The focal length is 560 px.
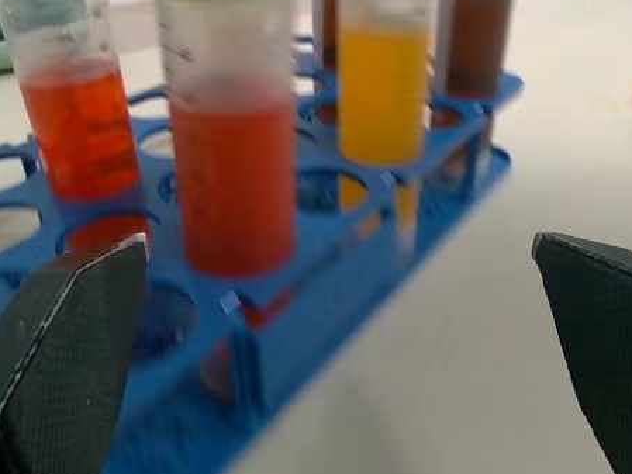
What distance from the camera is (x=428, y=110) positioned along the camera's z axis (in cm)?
22.9

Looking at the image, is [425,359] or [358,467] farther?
[425,359]

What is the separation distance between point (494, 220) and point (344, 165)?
0.275 ft

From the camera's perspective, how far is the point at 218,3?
104 millimetres

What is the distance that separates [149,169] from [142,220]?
27 mm

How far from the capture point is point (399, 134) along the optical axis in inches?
7.11

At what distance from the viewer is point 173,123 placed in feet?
0.41

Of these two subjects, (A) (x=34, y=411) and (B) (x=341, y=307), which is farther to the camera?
(B) (x=341, y=307)

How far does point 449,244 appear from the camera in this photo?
0.22m

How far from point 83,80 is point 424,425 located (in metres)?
0.13

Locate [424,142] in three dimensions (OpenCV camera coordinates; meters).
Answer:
(0.039, -0.034, 0.201)

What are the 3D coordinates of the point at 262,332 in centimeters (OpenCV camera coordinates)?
(-1.3, 2.4, 13.8)

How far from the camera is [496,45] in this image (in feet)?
0.72

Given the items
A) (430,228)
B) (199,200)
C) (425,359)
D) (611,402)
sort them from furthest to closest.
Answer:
(430,228) → (425,359) → (199,200) → (611,402)

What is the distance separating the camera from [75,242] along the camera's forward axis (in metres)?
0.16

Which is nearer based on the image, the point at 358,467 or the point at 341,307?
the point at 358,467

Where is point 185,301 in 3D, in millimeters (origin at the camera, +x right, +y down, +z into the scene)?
(-32, 16, 136)

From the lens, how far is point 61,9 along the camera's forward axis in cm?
13.6

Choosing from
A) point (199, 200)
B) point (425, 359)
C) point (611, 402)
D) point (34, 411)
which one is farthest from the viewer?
point (425, 359)

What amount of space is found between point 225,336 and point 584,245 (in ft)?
0.25

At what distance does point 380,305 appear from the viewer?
19.2cm

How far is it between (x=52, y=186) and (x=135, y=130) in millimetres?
49

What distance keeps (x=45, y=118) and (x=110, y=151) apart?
2.1 cm
